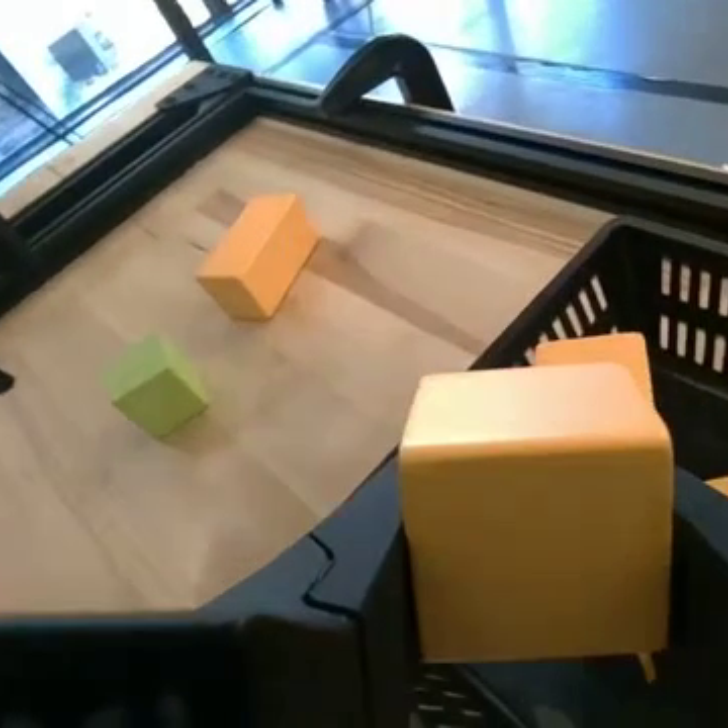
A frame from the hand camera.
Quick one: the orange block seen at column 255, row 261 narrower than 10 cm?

yes

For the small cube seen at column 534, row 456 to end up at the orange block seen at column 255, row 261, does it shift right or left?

left

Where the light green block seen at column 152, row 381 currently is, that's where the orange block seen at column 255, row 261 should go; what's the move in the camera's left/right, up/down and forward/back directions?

3.3 cm left, 5.7 cm down and 3.7 cm back

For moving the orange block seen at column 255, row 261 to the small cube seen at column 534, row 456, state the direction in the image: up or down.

down

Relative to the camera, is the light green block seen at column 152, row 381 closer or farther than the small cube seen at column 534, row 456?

farther

